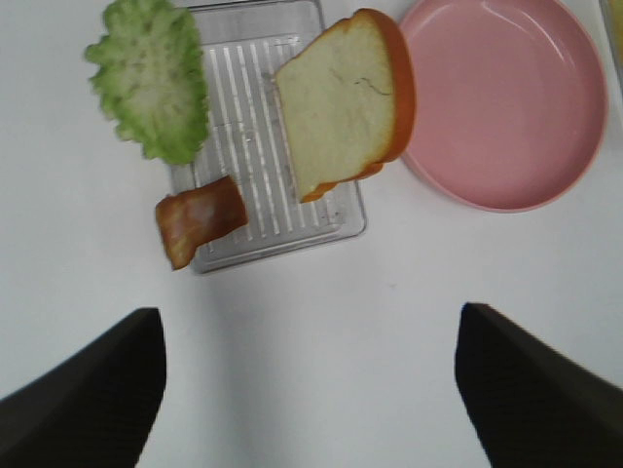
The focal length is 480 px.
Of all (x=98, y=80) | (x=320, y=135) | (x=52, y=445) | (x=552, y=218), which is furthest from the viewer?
(x=552, y=218)

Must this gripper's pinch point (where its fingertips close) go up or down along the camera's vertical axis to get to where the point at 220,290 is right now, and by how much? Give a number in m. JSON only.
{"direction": "down", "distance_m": 0.029}

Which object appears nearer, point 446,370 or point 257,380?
point 257,380

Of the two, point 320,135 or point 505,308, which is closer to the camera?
point 320,135

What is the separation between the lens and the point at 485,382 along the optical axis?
4.14 inches

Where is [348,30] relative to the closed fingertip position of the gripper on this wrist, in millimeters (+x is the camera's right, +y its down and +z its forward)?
(25, -147, 187)

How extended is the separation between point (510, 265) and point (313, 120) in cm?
22.3

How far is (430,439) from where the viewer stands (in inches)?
15.62

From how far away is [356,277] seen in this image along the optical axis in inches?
15.72

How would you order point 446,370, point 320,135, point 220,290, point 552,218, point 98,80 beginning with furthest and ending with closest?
point 552,218 → point 446,370 → point 220,290 → point 320,135 → point 98,80

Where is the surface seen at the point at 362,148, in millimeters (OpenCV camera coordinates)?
(34, -41, 310)

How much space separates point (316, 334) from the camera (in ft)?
1.269

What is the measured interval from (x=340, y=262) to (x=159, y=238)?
0.145m

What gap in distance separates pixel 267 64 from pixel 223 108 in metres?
0.054

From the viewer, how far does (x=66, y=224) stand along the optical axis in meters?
0.357

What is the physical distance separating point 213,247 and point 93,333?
105mm

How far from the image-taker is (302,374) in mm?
381

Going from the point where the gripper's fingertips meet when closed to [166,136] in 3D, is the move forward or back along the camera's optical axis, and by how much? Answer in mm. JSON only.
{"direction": "forward", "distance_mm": 205}

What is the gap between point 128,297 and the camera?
361 millimetres

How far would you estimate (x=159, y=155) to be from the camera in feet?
1.028

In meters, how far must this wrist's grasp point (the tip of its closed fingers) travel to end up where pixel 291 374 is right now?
0.276

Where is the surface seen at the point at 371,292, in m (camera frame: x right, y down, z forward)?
(0.051, 0.067, 0.400)

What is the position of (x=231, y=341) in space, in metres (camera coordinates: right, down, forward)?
(-0.061, 0.100, 0.372)

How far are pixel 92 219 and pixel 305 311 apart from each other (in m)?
0.177

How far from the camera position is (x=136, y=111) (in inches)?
12.01

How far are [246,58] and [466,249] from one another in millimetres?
249

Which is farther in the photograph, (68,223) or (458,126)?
(458,126)
